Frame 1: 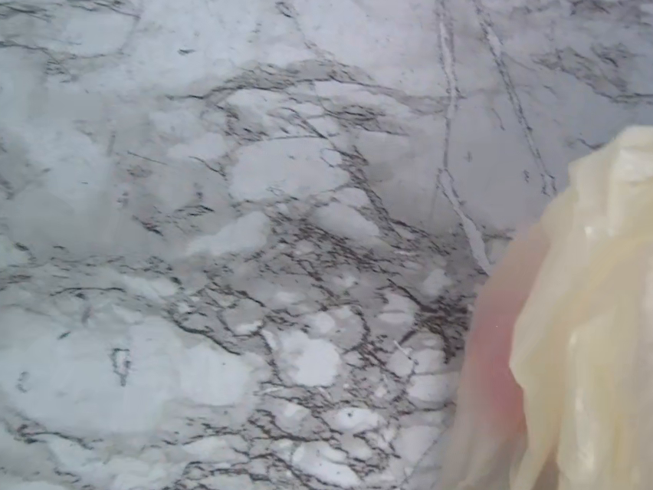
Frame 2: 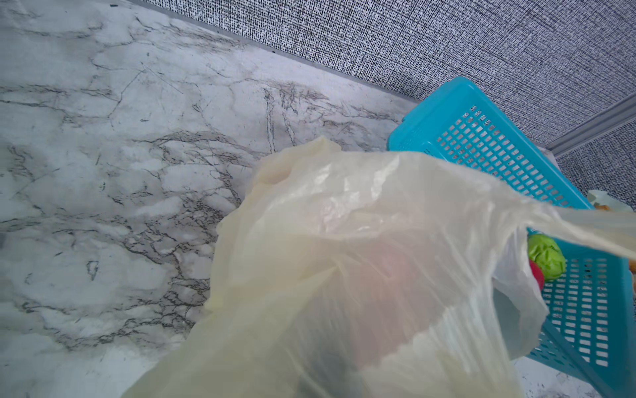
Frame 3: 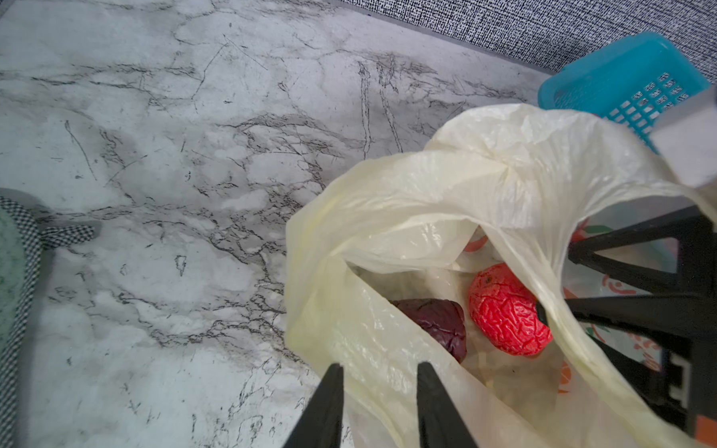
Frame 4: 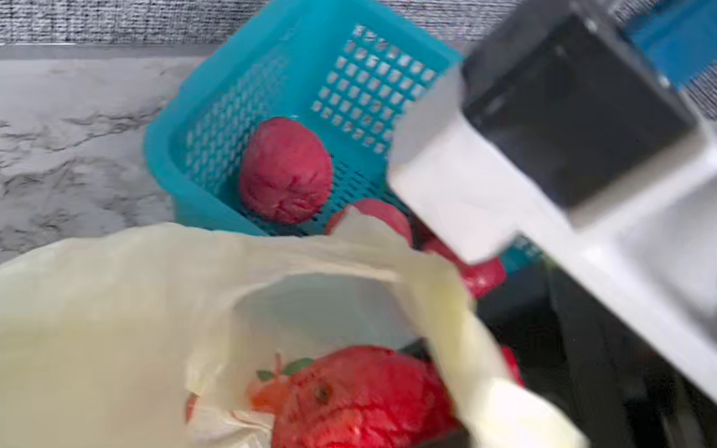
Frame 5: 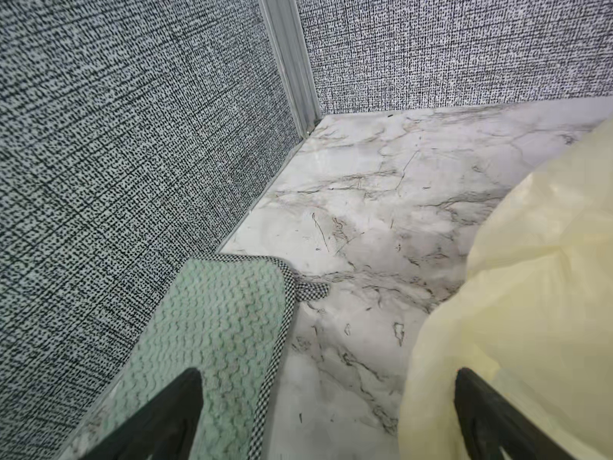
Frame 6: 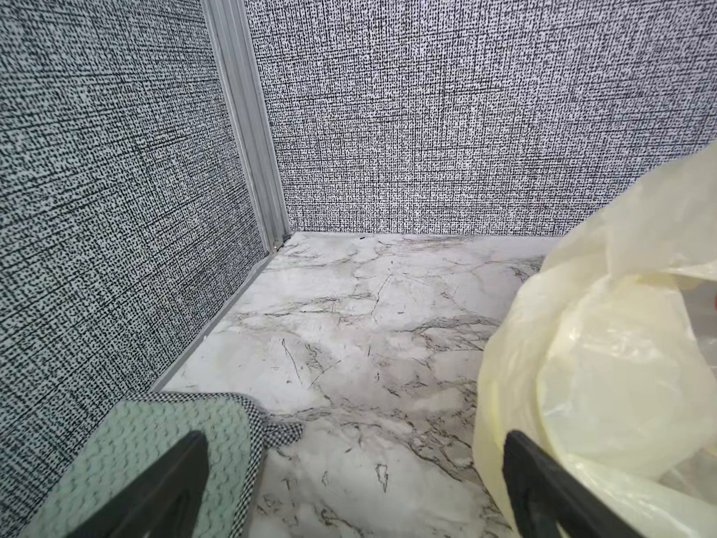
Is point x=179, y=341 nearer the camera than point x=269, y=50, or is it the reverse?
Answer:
Point x=179, y=341.
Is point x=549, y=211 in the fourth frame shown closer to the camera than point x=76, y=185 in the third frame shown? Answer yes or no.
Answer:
Yes.
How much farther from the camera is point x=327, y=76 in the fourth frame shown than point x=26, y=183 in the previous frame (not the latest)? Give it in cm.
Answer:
26.6 cm.
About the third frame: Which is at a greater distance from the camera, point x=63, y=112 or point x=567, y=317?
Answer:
Point x=63, y=112.
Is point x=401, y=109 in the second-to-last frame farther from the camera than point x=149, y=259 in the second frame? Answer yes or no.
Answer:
Yes.
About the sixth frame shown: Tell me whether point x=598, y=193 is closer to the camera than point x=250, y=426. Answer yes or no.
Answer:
No.
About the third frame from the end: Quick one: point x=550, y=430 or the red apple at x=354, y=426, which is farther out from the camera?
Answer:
The red apple at x=354, y=426.
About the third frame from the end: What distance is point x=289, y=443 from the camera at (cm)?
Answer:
Approx. 16.7 cm.
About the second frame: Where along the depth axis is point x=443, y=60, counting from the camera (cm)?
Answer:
Approx. 43.7 cm.
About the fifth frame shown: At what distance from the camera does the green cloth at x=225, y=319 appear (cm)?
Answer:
Approx. 20.7 cm.
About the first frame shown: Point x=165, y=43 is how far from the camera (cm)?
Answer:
Approx. 31.0 cm.
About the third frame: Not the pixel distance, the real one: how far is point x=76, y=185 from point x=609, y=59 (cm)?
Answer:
Approx. 50.6 cm.
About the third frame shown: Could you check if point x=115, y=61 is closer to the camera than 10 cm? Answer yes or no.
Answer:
No.
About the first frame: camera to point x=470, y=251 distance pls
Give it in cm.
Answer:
Approx. 25.6 cm.
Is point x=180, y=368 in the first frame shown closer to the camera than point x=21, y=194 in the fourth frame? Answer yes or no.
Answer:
Yes.
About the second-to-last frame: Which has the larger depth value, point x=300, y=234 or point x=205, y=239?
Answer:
Point x=205, y=239.
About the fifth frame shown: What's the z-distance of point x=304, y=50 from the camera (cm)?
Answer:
Approx. 43.7 cm.
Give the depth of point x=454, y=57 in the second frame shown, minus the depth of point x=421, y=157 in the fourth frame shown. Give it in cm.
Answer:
32.4 cm.
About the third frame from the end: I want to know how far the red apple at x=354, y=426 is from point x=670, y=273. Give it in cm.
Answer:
Approx. 7.9 cm.
